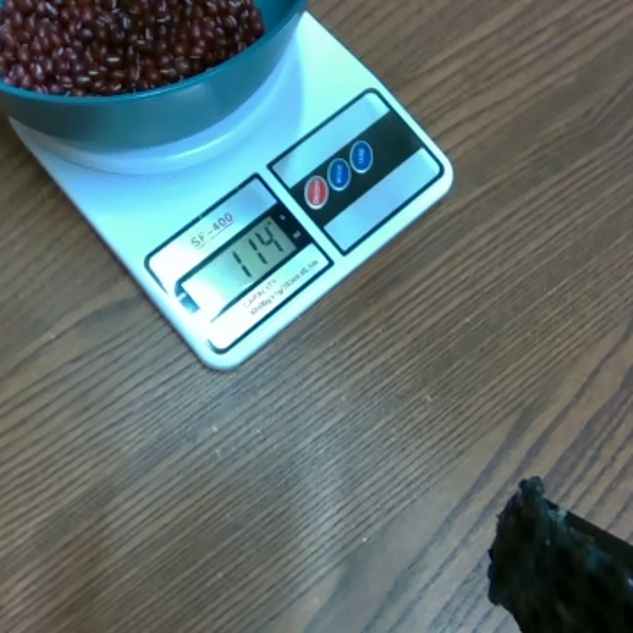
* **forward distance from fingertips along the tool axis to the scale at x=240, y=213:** 7.3 inches
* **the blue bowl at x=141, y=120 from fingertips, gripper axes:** left: 1.3 inches, up: 1.8 inches and forward: 5.5 inches
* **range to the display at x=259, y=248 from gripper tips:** 7.0 inches
